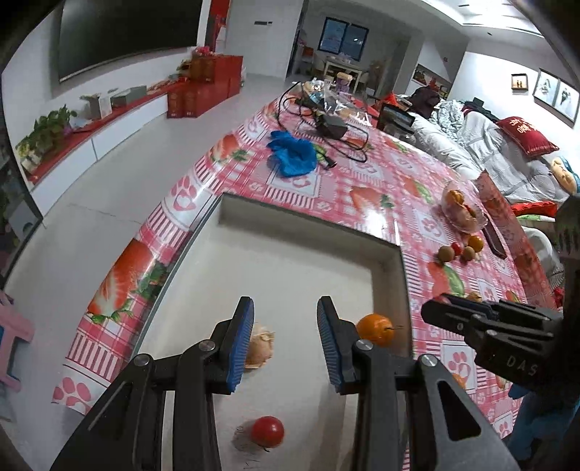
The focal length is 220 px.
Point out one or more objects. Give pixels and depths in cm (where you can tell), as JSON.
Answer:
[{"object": "pale papery fruit", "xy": [258, 349], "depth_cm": 14.5}, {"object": "white tray", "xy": [290, 260], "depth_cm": 23.0}, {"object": "small red tomato", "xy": [267, 429], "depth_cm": 11.0}, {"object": "phone", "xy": [492, 237]}]

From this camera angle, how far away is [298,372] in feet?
0.523

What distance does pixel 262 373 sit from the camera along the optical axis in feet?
0.505

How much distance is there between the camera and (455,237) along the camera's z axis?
0.333 metres

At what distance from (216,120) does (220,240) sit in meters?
1.946

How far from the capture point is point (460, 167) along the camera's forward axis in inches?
44.65

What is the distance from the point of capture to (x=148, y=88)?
1.458 m

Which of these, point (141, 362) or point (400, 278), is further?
point (400, 278)

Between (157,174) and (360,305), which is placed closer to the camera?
(360,305)

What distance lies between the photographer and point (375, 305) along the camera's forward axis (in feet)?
0.699

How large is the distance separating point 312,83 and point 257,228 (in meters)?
1.071

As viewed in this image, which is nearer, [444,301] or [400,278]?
[444,301]

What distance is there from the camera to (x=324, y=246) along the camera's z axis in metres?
0.246

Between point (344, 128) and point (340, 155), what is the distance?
0.102 m

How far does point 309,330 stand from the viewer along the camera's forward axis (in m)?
0.185

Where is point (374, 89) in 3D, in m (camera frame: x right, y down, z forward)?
(2.385, -4.192, 4.457)

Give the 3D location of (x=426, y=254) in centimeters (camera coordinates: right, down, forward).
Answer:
(21.3, 1.0, 28.4)

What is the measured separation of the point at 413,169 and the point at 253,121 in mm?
402
